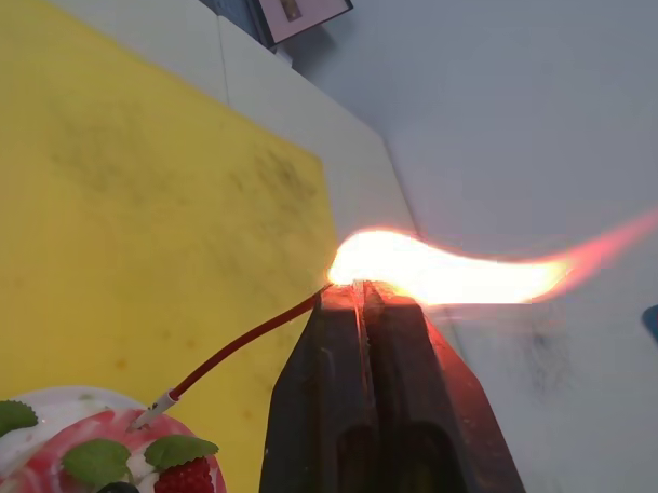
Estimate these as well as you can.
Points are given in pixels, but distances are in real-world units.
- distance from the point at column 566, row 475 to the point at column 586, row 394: 10.3 cm
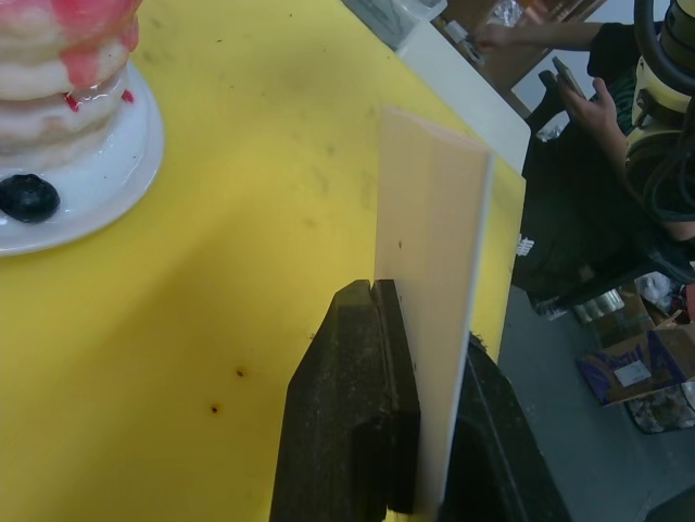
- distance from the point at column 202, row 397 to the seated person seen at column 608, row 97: 100.5 cm
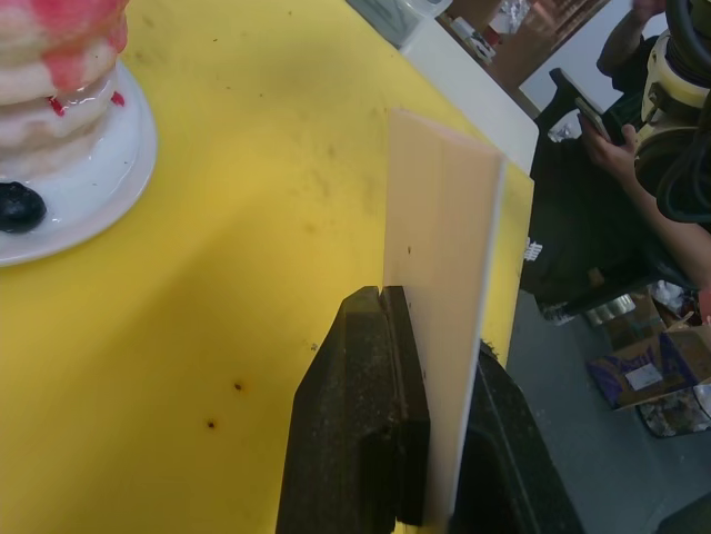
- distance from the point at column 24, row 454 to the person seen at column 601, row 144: 101.1 cm
